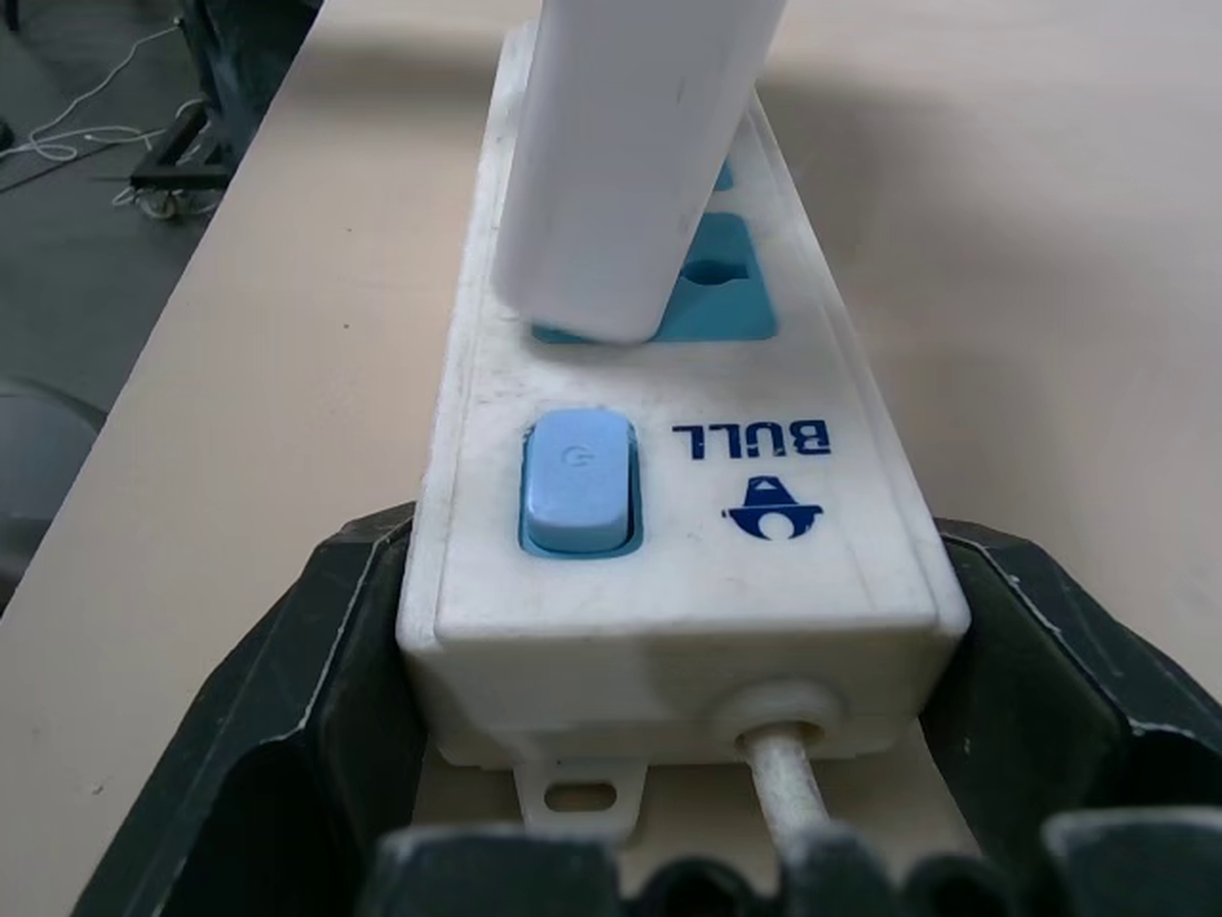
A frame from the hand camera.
Teleop here, how wide is the blue switch so I can set the jaws?
about 1.1 cm
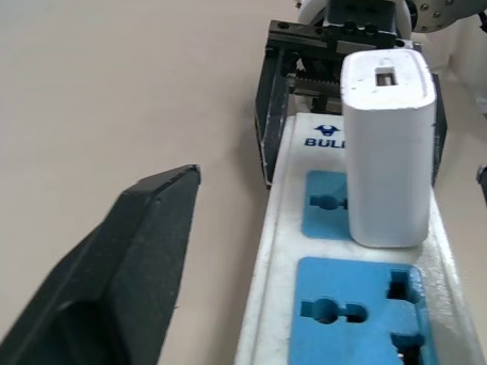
Teleop here, how wide is the white charger so I can set the jaws?
about 2.1 cm
